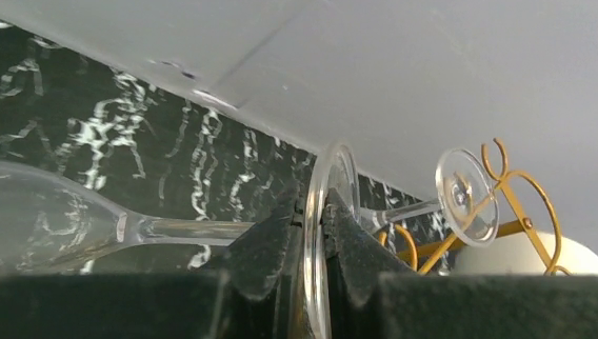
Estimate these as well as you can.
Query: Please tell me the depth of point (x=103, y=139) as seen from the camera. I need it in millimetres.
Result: about 511 mm
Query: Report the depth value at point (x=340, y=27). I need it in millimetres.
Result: about 481 mm
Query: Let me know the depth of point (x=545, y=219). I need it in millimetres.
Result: about 880 mm
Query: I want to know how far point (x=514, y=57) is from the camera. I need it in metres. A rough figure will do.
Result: about 0.50 m
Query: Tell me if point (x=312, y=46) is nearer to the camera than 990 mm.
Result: yes
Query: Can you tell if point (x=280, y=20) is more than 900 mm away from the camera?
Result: no
